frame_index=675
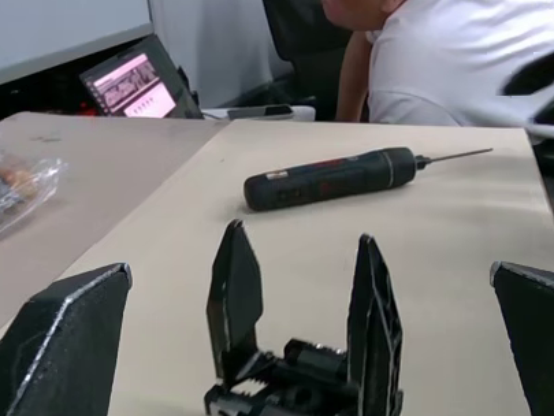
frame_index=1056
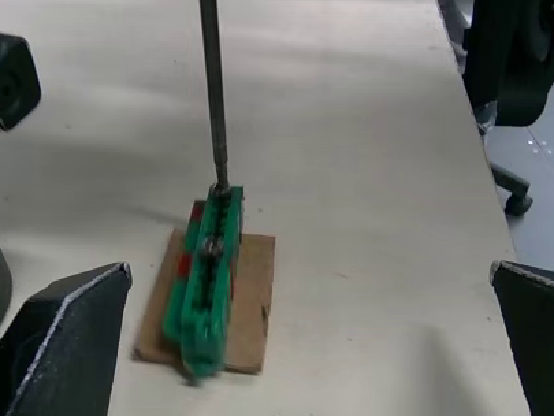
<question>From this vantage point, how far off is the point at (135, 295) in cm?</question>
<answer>Its depth is about 13 centimetres.</answer>
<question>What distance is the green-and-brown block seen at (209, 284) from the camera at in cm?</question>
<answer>Roughly 11 centimetres.</answer>
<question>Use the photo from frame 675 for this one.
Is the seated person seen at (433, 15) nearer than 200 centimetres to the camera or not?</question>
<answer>Yes.</answer>
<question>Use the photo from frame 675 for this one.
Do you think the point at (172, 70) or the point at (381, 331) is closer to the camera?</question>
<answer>The point at (381, 331) is the nearer one.</answer>
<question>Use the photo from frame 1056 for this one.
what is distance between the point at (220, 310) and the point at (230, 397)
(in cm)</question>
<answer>Close to 2 centimetres.</answer>
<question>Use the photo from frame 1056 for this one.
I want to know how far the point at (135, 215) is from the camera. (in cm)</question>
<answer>It's 15 centimetres away.</answer>
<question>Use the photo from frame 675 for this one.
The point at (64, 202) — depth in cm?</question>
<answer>About 57 centimetres from the camera.</answer>
